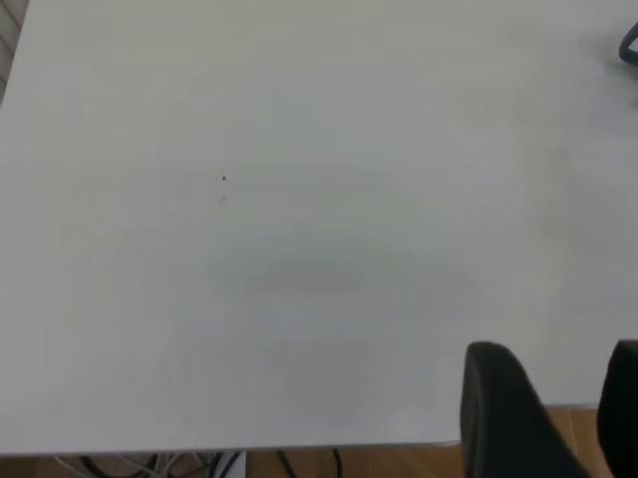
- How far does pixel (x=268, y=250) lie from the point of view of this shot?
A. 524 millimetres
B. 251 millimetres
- A
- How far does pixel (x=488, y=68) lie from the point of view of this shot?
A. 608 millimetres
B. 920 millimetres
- A
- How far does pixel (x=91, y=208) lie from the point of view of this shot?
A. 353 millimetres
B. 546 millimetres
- B
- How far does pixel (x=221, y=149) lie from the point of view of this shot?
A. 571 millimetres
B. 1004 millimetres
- A
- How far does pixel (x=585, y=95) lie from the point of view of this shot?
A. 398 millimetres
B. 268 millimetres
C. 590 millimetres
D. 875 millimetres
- C
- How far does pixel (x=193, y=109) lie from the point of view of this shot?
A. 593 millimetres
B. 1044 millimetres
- A
